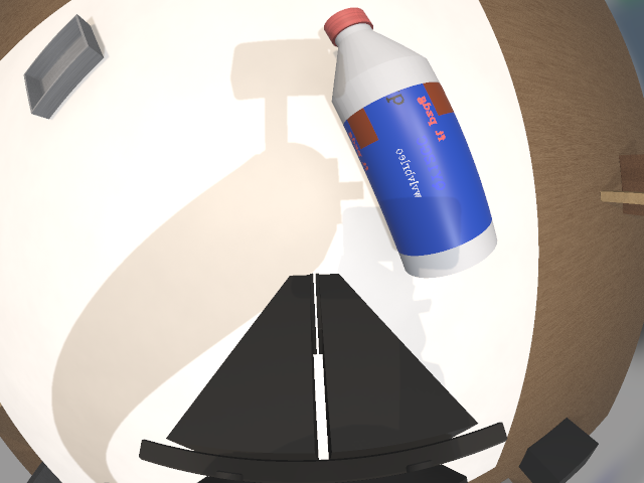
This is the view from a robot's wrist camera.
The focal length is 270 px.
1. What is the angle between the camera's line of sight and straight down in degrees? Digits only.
11
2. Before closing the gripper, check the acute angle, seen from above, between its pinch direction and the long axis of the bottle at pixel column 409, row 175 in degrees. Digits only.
67
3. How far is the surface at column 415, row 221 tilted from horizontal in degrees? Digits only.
52
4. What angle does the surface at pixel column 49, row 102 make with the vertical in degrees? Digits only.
0
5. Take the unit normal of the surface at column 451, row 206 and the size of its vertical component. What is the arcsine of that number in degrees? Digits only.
75
